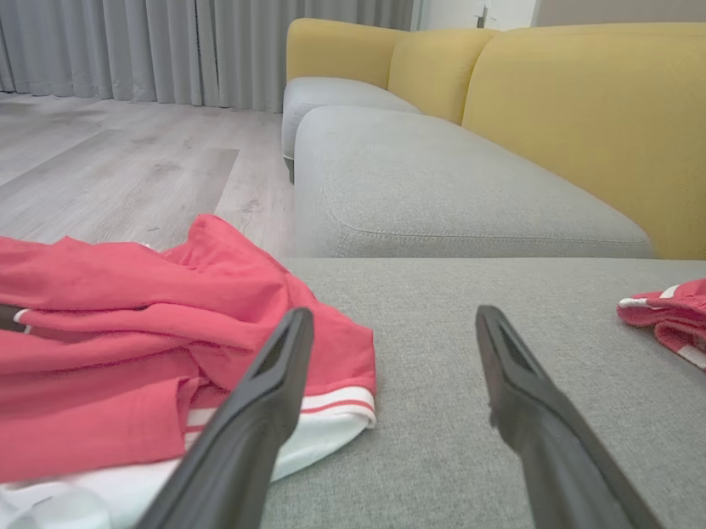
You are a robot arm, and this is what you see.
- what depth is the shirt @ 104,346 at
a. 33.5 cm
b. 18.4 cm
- b.
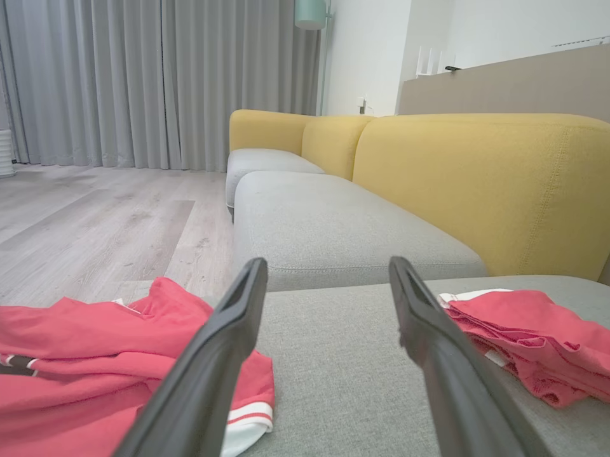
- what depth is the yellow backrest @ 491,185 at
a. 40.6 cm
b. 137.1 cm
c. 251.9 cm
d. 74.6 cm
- d.
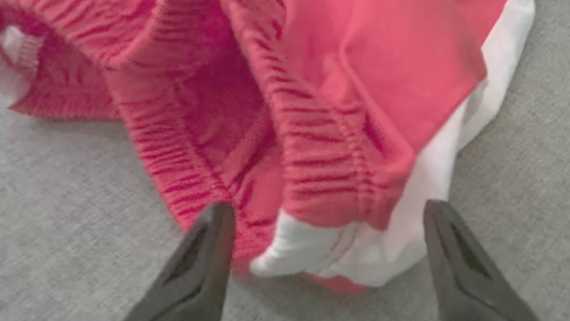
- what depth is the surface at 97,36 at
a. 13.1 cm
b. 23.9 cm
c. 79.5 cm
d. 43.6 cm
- a.
